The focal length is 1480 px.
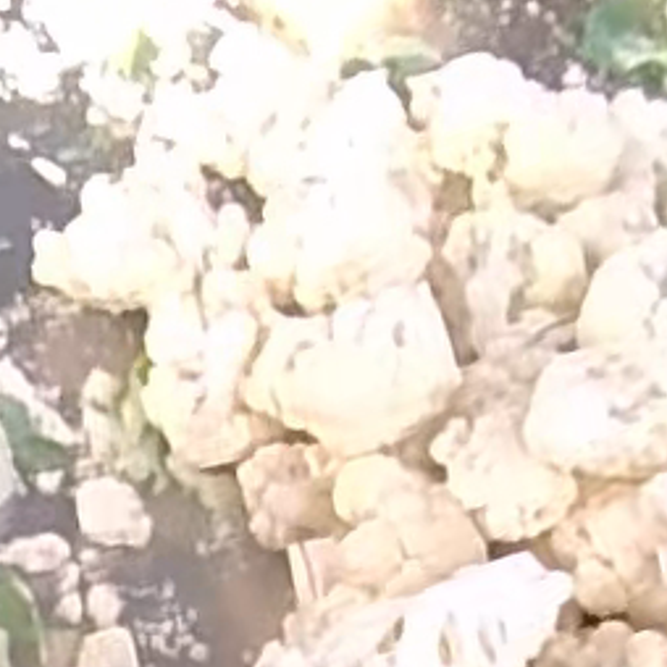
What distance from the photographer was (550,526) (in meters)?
0.561

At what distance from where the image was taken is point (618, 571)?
549 mm

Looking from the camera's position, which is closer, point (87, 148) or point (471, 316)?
point (471, 316)

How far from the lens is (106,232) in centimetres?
72.9

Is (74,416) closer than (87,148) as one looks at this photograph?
Yes

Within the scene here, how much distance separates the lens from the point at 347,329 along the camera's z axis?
601mm

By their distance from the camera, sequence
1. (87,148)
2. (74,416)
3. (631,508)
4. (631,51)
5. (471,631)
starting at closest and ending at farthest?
(471,631) → (631,508) → (74,416) → (87,148) → (631,51)

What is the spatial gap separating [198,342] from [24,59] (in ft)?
0.980

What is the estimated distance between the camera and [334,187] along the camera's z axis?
76.2cm

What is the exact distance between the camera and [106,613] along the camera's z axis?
594 mm

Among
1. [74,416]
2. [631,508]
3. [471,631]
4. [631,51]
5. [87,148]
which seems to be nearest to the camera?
[471,631]

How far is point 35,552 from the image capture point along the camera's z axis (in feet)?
2.003

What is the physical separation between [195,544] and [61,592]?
0.209ft

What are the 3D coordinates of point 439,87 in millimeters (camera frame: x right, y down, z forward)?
(58, -134, 833)

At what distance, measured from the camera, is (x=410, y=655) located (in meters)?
0.485

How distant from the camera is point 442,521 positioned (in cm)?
55.0

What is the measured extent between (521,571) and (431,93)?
1.238ft

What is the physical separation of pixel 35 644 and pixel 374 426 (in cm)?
16.1

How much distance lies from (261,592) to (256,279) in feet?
0.473

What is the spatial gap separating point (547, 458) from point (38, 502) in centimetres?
22.9

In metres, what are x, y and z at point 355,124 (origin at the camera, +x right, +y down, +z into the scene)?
(0.011, -0.109, 0.791)

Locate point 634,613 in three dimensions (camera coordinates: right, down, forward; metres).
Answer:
(0.112, 0.104, 0.547)

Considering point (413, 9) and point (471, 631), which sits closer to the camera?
point (471, 631)
